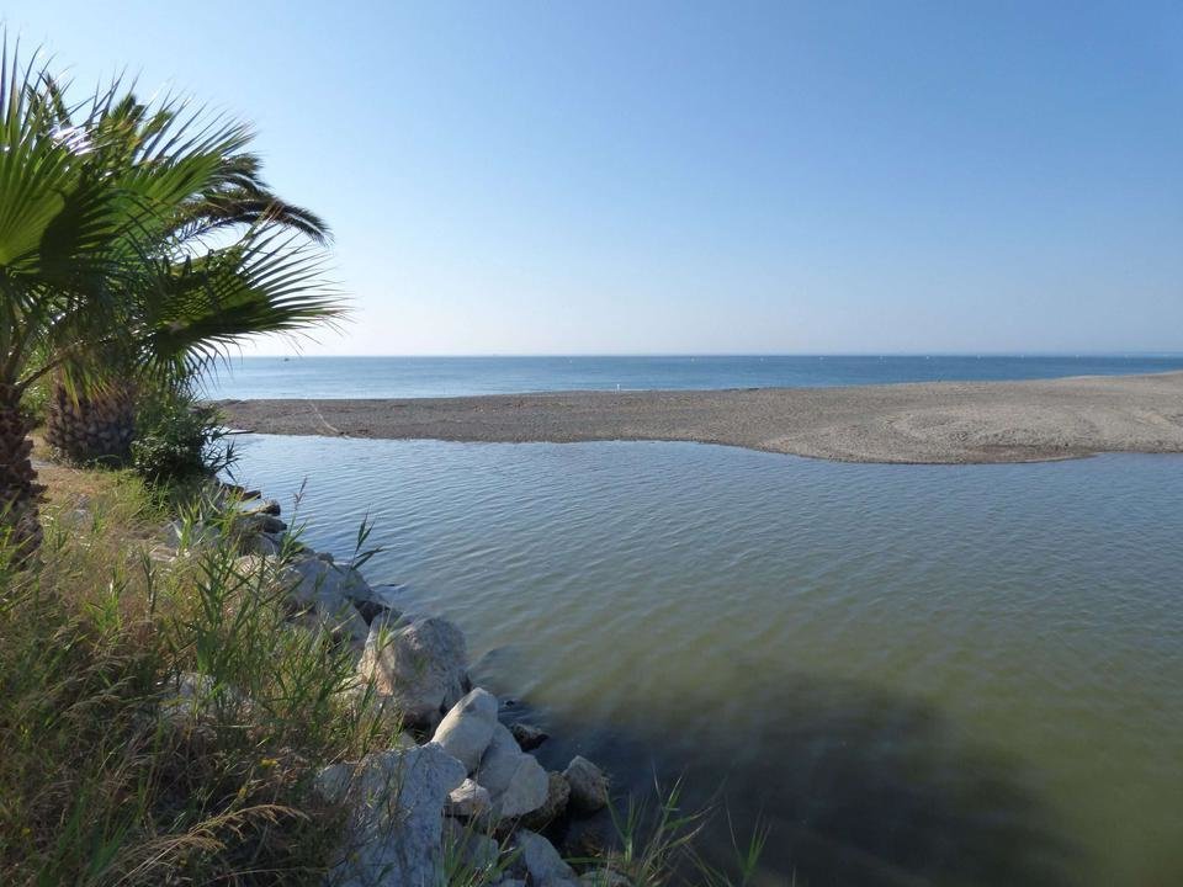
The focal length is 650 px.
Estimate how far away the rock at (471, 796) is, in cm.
407.8
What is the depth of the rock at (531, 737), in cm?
576.2
